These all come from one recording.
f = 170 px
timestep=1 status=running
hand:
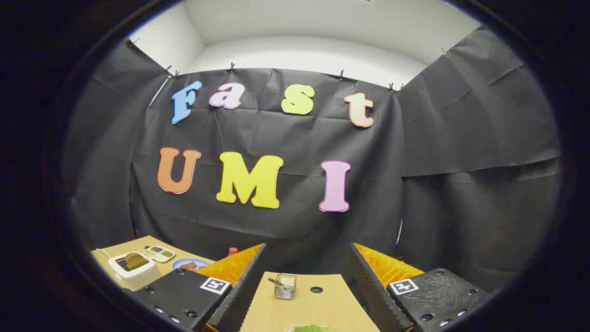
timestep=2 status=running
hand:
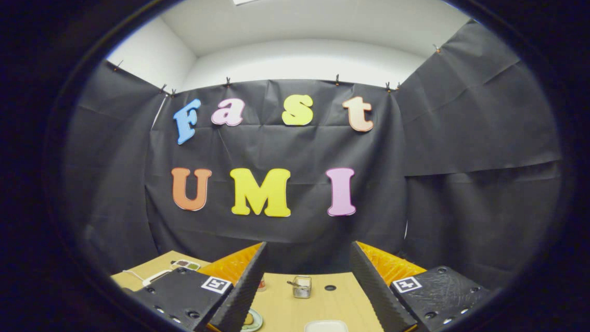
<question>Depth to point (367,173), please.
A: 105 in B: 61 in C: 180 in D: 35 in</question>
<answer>D</answer>
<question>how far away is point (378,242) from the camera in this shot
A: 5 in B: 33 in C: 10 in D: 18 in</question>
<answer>B</answer>
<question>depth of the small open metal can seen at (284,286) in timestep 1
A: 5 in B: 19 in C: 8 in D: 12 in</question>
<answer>B</answer>
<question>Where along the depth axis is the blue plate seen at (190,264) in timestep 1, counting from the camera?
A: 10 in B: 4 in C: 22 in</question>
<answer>C</answer>
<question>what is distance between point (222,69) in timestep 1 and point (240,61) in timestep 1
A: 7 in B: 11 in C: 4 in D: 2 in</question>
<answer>A</answer>
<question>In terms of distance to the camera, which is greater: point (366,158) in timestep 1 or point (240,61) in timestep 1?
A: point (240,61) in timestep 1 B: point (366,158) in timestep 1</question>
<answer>A</answer>
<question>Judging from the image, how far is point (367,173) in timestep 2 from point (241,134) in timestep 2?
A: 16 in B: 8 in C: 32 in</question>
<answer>C</answer>
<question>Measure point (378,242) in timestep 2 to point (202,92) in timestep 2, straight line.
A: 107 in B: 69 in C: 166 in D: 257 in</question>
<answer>B</answer>
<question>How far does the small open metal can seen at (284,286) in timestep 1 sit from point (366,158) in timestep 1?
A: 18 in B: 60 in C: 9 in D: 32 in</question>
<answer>D</answer>
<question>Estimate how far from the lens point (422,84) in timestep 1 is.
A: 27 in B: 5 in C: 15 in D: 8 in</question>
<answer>A</answer>
